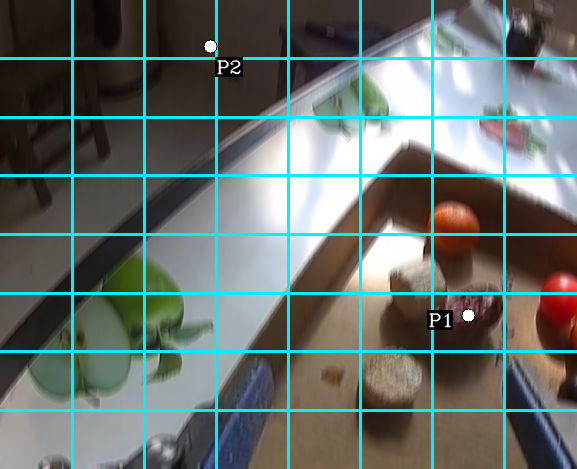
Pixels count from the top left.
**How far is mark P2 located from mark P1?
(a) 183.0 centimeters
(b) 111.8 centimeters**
(a) 183.0 centimeters

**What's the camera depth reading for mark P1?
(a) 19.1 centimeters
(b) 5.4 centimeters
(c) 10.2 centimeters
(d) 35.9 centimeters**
(a) 19.1 centimeters

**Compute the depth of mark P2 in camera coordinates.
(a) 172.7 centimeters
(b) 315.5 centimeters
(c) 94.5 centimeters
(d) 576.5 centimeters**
(a) 172.7 centimeters

